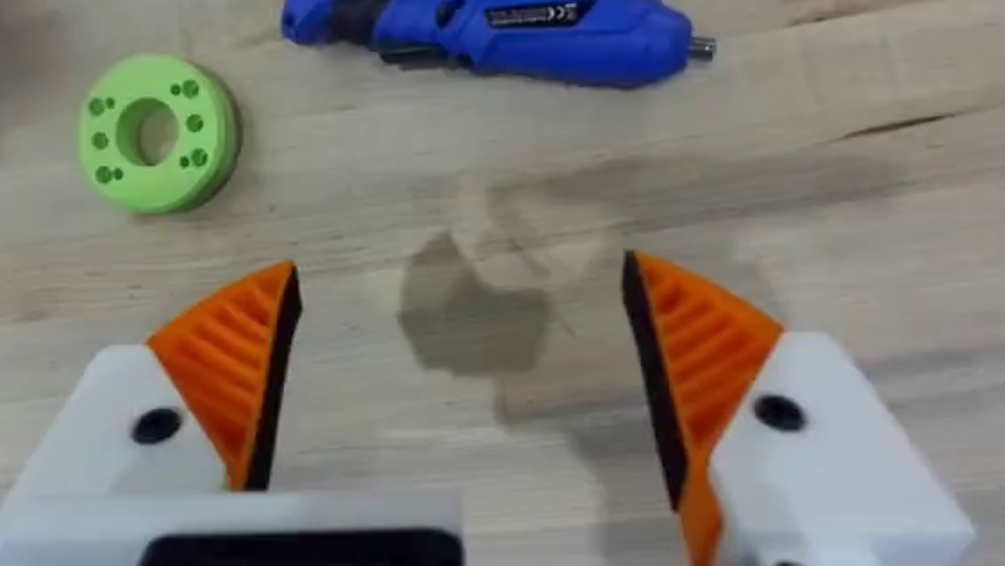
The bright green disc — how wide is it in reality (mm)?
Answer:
Width-wise, the bright green disc comes in at 90 mm.
